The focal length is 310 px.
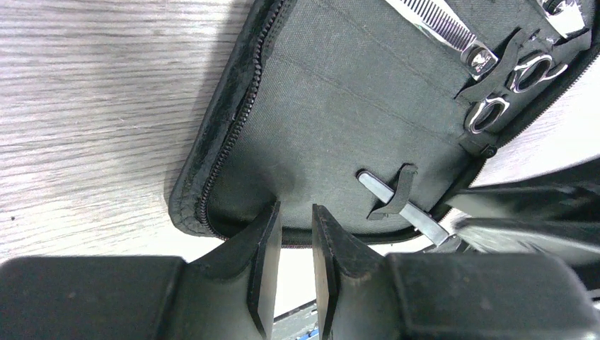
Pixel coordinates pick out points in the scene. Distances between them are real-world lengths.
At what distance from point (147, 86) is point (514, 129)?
0.752 feet

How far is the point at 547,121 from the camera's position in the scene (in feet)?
0.919

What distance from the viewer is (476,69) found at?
0.152 m

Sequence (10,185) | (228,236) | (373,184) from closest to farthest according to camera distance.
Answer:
1. (10,185)
2. (228,236)
3. (373,184)

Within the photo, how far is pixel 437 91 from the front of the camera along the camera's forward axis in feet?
0.504

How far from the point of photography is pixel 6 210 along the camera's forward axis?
0.094m

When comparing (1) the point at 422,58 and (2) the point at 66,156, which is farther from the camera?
(1) the point at 422,58

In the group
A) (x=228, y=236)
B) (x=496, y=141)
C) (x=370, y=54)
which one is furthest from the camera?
(x=496, y=141)

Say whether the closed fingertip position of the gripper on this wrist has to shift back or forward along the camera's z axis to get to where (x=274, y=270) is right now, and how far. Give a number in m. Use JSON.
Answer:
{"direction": "back", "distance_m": 0.031}

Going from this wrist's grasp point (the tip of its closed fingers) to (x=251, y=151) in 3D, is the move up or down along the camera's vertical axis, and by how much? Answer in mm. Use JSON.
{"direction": "up", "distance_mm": 26}

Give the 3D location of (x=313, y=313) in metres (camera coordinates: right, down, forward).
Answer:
(0.012, 0.129, 0.275)

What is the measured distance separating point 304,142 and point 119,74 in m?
0.073

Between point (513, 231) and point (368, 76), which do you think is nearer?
point (368, 76)

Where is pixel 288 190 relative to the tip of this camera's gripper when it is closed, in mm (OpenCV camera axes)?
(-2, -8, -1)

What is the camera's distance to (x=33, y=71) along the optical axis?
0.251ft

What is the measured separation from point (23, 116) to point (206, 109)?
49mm

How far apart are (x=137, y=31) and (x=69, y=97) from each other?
26 millimetres

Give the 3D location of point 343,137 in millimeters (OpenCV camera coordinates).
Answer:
(21, -15, 144)

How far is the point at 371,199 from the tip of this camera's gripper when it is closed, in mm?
58

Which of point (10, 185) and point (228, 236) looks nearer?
point (10, 185)

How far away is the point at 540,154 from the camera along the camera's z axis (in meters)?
0.327

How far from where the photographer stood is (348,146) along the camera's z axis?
0.149m

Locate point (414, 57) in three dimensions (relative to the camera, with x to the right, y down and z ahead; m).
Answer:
(0.050, -0.049, 0.132)

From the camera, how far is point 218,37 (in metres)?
0.094

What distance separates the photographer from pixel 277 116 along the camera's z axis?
0.119 meters

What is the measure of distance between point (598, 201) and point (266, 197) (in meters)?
0.200

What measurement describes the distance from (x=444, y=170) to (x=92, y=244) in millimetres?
203
